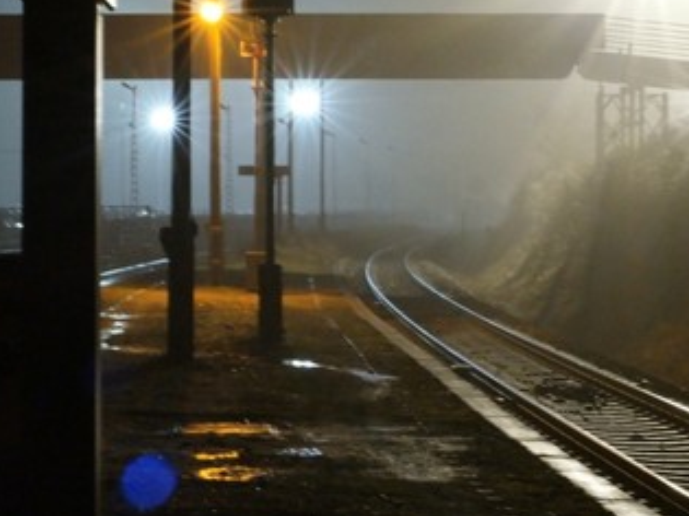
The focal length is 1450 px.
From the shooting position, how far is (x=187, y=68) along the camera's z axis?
18352 mm

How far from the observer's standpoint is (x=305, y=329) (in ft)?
85.3

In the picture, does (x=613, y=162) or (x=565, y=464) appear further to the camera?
(x=613, y=162)

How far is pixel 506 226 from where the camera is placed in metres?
72.9

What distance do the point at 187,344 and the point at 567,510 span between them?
9.62m

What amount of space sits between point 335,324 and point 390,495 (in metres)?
16.9

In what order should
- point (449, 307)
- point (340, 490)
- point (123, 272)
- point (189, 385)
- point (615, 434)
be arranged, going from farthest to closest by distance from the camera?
point (123, 272)
point (449, 307)
point (189, 385)
point (615, 434)
point (340, 490)

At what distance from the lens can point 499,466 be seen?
11967 mm

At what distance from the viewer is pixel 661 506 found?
10293 mm

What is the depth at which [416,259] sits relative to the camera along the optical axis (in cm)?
6581

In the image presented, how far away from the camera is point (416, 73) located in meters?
48.9

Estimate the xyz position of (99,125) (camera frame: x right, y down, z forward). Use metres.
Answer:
(-0.62, -0.34, 3.68)

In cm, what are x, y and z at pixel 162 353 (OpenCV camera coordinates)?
(-256, 134, 2047)

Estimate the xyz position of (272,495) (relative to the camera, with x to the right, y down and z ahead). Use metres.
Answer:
(-0.52, 1.69, 10.43)

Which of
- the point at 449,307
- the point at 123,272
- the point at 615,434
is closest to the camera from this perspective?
the point at 615,434

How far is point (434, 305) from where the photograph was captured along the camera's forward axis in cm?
3504

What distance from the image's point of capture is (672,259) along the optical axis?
31293 millimetres

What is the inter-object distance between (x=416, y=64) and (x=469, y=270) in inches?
693

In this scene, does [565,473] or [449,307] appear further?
[449,307]

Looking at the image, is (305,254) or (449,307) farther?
(305,254)

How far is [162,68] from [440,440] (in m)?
36.1

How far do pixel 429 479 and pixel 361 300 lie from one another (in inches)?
959

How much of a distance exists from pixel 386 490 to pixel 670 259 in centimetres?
2192
